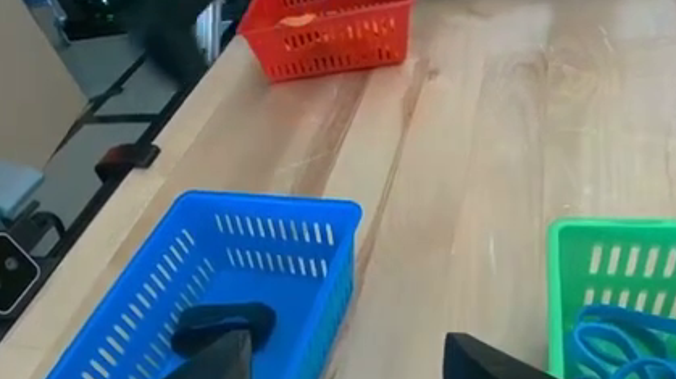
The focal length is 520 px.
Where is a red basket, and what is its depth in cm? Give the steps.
Pixel: (358, 49)
Endpoints: (243, 35), (410, 10)
Span in pixels = √((410 - 243)² + (35 - 10)²) = 169 px
Actual span ≈ 14.1 cm
Depth = focal length · actual span / span in pixels = 520 · 14.1 / 169 = 43.4 cm
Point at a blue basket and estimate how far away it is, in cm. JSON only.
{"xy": [237, 247], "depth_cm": 31.5}
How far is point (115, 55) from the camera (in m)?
2.86
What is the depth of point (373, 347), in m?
0.27
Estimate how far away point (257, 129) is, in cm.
44.2
